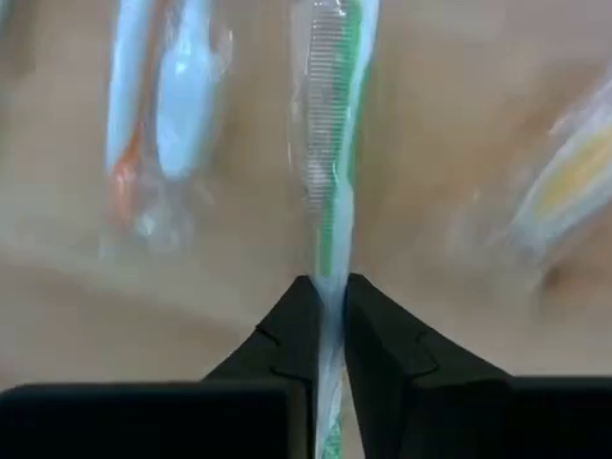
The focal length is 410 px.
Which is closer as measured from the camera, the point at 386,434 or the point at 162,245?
the point at 386,434

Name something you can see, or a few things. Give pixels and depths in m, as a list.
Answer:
- green-and-white wrapped toothbrush (330, 140): 0.105 m

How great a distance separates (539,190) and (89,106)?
0.398 feet

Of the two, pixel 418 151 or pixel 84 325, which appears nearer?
pixel 418 151

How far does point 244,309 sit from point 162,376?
0.133 ft

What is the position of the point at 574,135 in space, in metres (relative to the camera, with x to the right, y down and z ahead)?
(0.061, -0.021, 0.095)

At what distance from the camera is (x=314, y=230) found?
112 mm

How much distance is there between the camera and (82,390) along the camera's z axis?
1.37 inches

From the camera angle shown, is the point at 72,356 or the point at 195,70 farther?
the point at 72,356

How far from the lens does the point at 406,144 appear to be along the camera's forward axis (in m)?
0.103

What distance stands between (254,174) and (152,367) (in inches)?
2.97

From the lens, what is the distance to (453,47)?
0.314 ft

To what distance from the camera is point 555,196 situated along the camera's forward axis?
9.9cm

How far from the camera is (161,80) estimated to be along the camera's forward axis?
4.30 inches

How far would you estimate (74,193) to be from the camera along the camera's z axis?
4.93 inches

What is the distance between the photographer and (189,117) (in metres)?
0.110

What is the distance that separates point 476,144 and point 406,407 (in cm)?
6.6

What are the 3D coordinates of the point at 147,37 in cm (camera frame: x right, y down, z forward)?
(-4.2, -5.0, 10.7)
